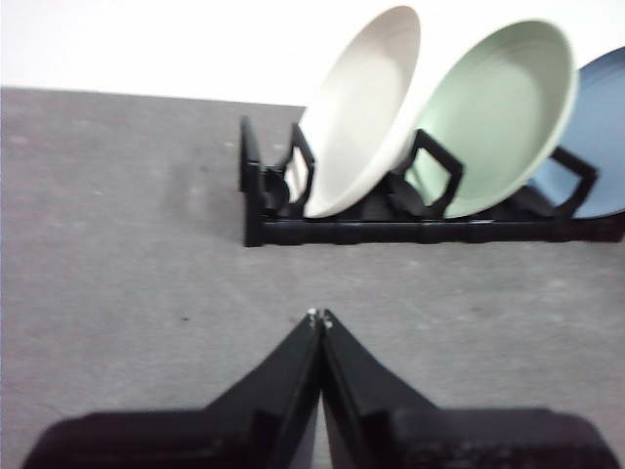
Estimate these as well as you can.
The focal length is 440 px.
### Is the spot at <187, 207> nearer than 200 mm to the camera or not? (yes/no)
No.

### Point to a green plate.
<498, 108>

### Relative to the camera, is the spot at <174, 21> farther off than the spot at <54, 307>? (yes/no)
Yes.

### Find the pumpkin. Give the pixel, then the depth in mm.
I can't see the pumpkin here.

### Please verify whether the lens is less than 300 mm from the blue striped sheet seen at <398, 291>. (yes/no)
I don't see a blue striped sheet.

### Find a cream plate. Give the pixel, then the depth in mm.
<363, 108>, 419 mm

